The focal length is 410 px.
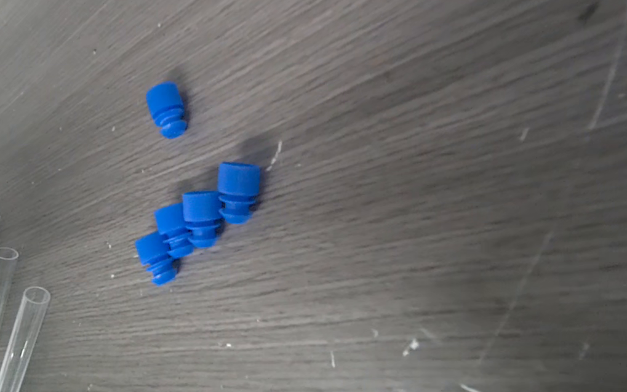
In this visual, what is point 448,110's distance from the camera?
132mm

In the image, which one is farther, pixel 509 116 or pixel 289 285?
pixel 289 285

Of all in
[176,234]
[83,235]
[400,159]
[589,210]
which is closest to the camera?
[589,210]

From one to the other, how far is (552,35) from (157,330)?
17.7 centimetres

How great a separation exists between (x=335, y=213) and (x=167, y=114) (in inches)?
3.23

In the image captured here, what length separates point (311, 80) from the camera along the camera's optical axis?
0.15 m

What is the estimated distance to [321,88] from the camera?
15.1cm

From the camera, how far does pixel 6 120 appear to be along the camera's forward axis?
10.52 inches

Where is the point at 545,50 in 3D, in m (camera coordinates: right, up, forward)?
(0.058, 0.036, 0.122)

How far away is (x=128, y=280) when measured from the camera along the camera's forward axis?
0.641 feet

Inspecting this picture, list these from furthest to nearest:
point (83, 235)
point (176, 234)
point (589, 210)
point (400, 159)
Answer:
point (83, 235)
point (176, 234)
point (400, 159)
point (589, 210)

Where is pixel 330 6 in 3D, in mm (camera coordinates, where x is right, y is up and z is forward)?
(5, 63, 150)

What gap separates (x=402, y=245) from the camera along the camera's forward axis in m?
0.14

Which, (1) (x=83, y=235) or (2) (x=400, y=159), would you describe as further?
(1) (x=83, y=235)

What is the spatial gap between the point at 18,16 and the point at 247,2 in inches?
8.63

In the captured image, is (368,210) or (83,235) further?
(83,235)

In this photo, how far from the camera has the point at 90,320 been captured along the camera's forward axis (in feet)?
0.69

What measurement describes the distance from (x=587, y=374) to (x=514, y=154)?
5.2 centimetres

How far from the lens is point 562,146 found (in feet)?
0.40

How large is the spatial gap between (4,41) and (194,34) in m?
0.21

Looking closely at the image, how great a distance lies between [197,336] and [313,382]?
0.180 ft

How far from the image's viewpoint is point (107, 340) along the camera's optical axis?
202 mm

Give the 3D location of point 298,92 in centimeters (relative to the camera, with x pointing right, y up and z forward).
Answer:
(-0.7, 3.6, 15.5)
